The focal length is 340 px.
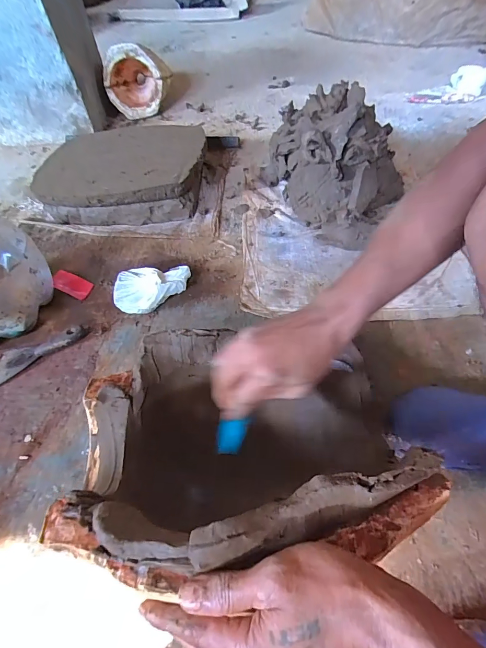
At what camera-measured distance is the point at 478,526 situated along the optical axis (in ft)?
1.363

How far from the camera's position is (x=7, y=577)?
412 mm

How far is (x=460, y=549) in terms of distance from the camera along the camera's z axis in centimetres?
40.6

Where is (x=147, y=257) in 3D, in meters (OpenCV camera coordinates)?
(-0.211, -0.146, 0.759)

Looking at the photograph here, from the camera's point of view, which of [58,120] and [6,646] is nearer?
[6,646]

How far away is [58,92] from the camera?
1.054 meters

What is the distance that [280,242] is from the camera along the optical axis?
2.457 ft

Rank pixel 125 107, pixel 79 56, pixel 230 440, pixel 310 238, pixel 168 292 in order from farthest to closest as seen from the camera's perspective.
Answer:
pixel 125 107 > pixel 79 56 > pixel 310 238 > pixel 168 292 > pixel 230 440

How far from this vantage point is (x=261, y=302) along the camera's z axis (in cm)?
65.4

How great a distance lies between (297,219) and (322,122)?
0.652 ft

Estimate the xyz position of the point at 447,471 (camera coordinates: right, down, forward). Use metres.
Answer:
(0.270, 0.195, 0.454)

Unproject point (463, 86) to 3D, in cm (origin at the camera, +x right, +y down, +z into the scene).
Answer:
(72.5, -78.2, 113.1)

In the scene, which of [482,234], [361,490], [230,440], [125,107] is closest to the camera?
[482,234]

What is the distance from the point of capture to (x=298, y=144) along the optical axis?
0.710 m

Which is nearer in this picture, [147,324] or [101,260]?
[147,324]

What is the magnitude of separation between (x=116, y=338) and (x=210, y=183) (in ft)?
1.675

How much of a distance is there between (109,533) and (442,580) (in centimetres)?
37.9

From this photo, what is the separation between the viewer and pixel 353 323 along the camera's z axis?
0.331 meters

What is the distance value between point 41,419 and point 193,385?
0.876 feet

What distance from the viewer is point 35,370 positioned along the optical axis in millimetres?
588

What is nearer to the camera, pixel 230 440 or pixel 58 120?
pixel 230 440

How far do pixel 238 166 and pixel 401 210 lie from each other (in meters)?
0.735

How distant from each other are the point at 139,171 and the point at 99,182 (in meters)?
0.100
